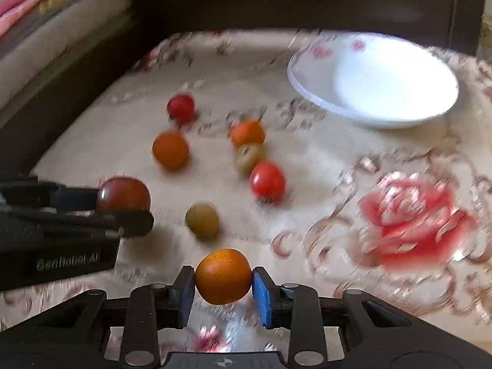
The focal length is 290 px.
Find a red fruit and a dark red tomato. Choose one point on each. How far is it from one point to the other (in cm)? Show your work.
Red fruit: pixel (180, 108), depth ≈ 29.6 cm
Dark red tomato: pixel (267, 175), depth ≈ 21.2 cm
Gap across the image ≈ 11.3 cm
Depth gap = 29.6 − 21.2 = 8.4 cm
Total distance = √(gap across the image² + depth gap²) = √(11.3² + 8.4²) = 14.1 cm
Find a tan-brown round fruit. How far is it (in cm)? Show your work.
Position in the image: (201, 219)
Opposite edges: (202, 203), (202, 240)
Apparent size = 240 − 203 = 37 px
Physical size ≈ 2.7 cm
Distance = focal length × physical size ÷ apparent size = 290 × 2.7 ÷ 37 = 21.2 cm
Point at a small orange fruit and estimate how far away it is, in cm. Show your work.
Position in the image: (223, 276)
Opposite edges: (213, 251), (233, 302)
Apparent size = √((233 − 213)² + (302 − 251)²) = 55 px
Physical size ≈ 2.7 cm
Distance = focal length × physical size ÷ apparent size = 290 × 2.7 ÷ 55 = 14.2 cm
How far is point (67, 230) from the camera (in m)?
0.119
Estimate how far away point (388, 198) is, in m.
0.199
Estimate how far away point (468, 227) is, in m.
0.162
